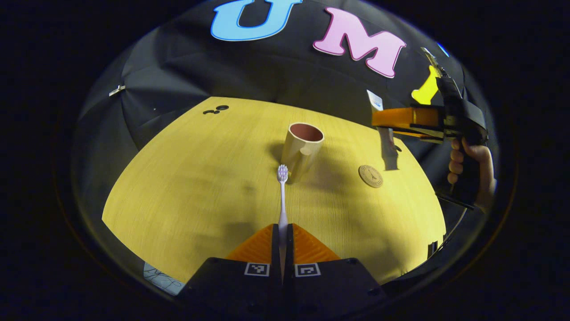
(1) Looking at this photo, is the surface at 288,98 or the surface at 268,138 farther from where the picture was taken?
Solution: The surface at 288,98.
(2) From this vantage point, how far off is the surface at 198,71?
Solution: Roughly 16in.
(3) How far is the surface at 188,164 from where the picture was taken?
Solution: Roughly 11in.
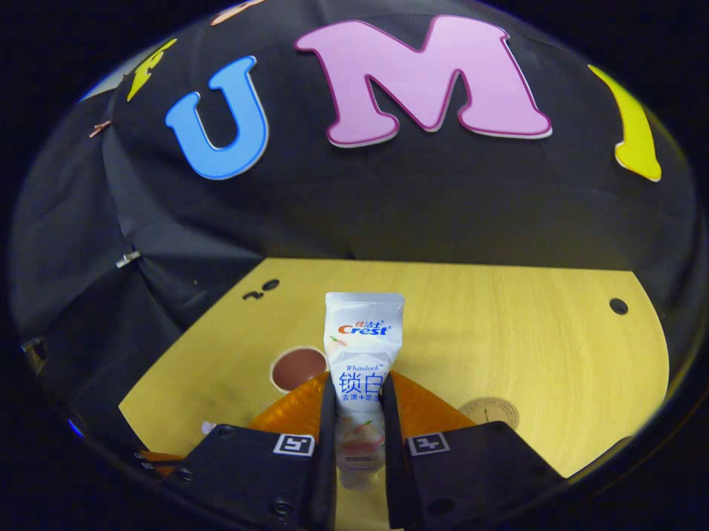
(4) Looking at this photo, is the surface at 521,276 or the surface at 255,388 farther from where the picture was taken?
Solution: The surface at 521,276.
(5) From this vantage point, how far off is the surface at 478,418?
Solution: Roughly 9in.
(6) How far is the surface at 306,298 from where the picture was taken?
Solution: Roughly 22in.
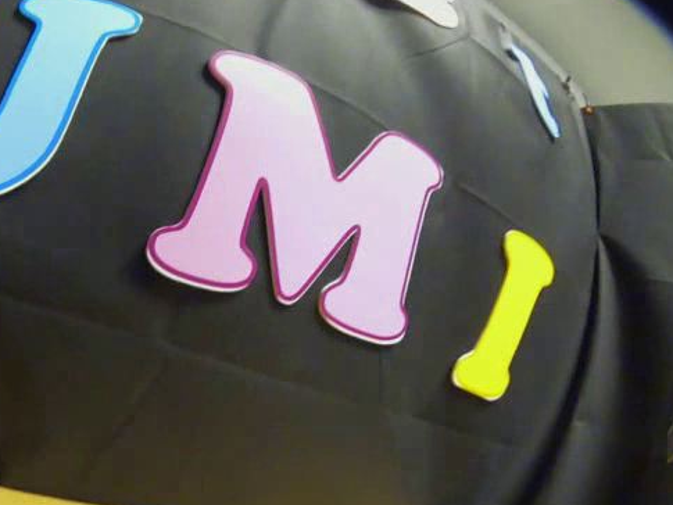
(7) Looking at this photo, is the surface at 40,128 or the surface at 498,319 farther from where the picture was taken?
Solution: The surface at 498,319.
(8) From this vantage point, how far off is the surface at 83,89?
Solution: Roughly 14in.
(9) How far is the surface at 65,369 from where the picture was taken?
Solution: Roughly 14in.
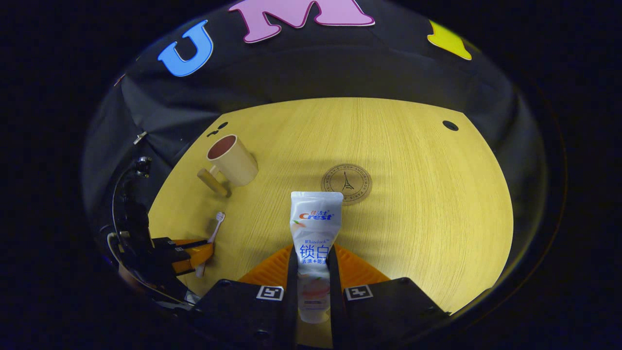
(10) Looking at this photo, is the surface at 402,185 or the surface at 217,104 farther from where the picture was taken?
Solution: The surface at 217,104.
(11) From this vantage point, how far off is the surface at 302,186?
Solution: Roughly 12in.
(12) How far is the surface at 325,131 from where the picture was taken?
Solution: Roughly 16in.
